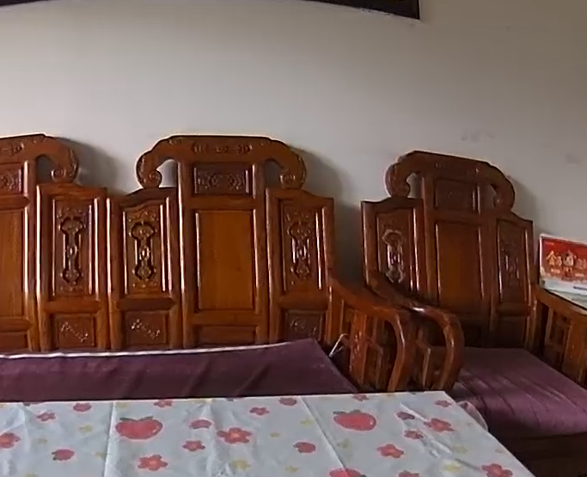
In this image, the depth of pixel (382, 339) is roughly 1284 millimeters.
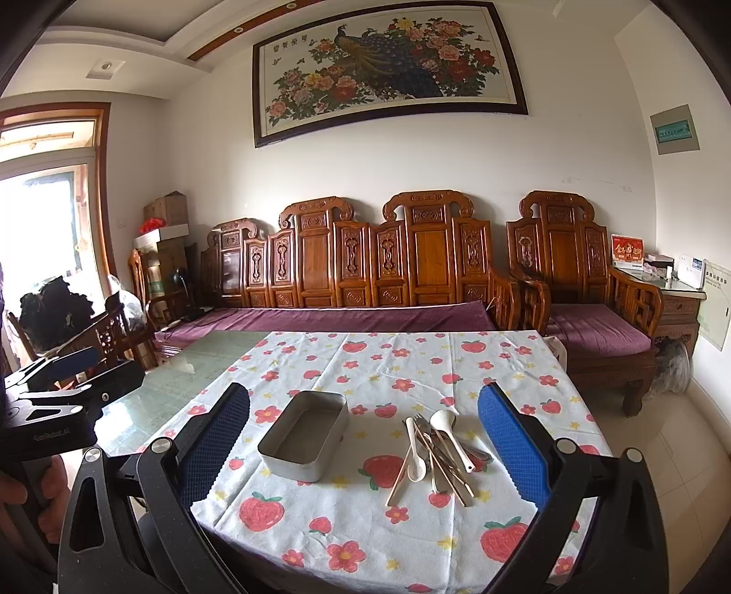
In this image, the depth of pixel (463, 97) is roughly 1241 millimeters.
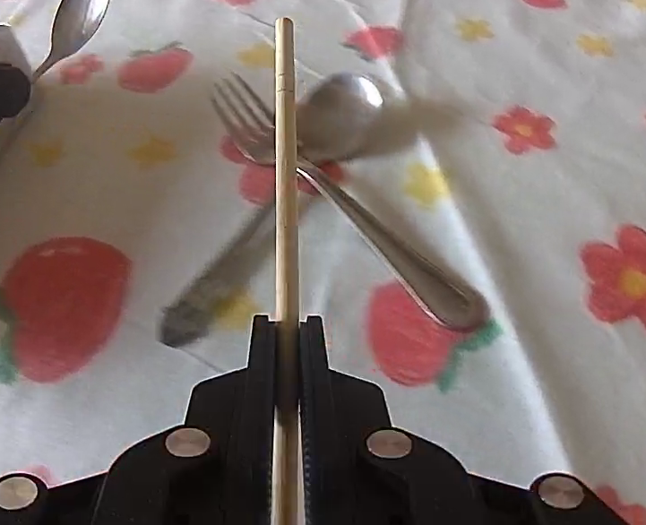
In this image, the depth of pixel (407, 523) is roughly 71 millimeters.
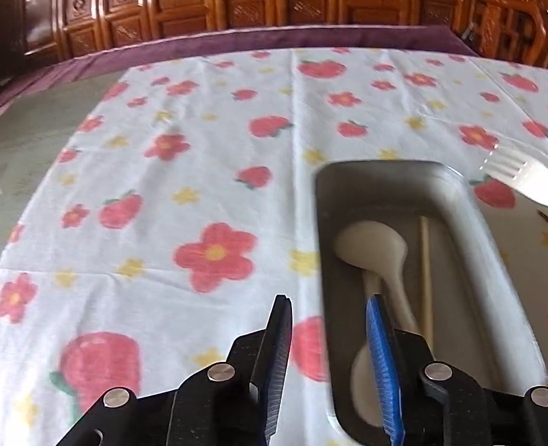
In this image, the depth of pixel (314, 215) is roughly 231 millimeters.
